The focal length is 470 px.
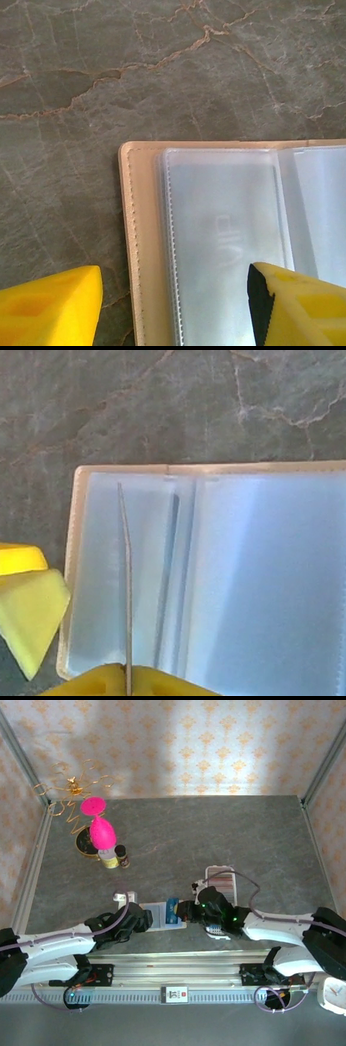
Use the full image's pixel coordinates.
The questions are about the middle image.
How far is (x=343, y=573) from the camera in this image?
0.458 ft

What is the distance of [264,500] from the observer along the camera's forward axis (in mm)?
159

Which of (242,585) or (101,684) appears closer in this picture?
(101,684)

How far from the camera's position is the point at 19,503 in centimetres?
28.0

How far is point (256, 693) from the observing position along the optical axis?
15.5 centimetres

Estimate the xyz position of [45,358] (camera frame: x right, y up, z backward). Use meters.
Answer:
(-0.078, 0.100, -0.277)

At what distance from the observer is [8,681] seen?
15.6 cm

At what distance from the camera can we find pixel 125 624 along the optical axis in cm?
19.5

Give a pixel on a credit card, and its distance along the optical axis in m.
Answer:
(127, 592), 0.187 m

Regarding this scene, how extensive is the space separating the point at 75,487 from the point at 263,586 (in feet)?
0.379

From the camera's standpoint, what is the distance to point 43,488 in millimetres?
263

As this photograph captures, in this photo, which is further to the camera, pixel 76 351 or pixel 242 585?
pixel 76 351

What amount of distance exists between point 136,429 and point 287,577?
102 millimetres

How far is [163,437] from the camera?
7.95 inches

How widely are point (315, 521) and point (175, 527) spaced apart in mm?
57

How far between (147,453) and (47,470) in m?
0.082

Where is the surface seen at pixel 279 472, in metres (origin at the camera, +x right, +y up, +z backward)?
(0.035, 0.017, -0.158)

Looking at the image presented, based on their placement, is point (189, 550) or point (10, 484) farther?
point (10, 484)
